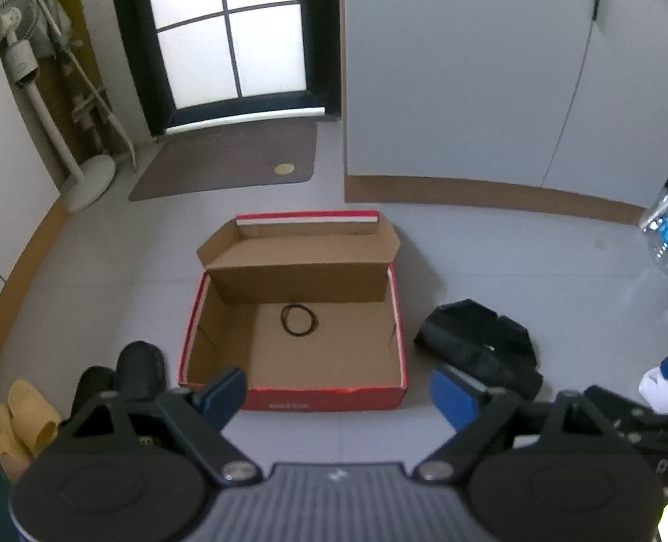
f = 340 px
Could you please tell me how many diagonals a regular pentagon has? A regular pentagon has five diagonals.
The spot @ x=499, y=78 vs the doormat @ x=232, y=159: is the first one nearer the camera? Yes.
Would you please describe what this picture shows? A gripper's view of a pale tiled floor with an open red-edged cardboard box holding a black ring, a crumpled black item beside it, slippers to the left, and a mat by a door with frosted-looking panes in the background.
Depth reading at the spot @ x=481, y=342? ~46.1 cm.
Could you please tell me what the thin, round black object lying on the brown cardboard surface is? A black ring or band
